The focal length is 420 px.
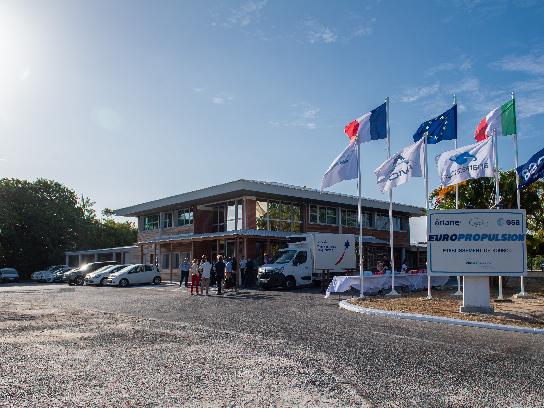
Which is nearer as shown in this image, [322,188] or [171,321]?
[171,321]

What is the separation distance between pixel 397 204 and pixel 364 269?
7.23 meters

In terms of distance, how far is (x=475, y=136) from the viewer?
16121mm

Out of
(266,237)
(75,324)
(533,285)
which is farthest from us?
(266,237)

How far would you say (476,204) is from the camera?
59.1 feet

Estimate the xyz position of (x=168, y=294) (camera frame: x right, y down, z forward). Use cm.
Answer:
(-484, 424, 1964)

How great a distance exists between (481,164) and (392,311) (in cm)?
619

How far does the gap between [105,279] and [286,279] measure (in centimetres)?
1518

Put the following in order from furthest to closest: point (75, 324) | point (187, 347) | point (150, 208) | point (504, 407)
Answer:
point (150, 208) → point (75, 324) → point (187, 347) → point (504, 407)

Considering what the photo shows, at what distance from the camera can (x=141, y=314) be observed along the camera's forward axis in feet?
38.1

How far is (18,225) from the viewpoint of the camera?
4892 centimetres

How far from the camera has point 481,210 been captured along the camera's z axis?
37.5 feet

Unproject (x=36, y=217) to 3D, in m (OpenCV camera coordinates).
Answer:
(-27.82, 1.62, 49.73)

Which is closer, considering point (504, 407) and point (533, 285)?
point (504, 407)

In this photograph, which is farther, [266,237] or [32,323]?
[266,237]

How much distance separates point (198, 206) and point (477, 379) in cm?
2897

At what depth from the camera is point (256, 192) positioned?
26920 mm

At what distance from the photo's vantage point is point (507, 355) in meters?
6.32

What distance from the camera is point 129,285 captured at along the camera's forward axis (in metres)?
28.3

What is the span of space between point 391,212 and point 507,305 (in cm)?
485

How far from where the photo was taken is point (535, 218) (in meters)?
21.6

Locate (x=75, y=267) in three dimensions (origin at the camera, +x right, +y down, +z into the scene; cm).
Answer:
(-2337, 755, 4991)

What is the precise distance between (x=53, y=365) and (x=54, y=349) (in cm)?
109
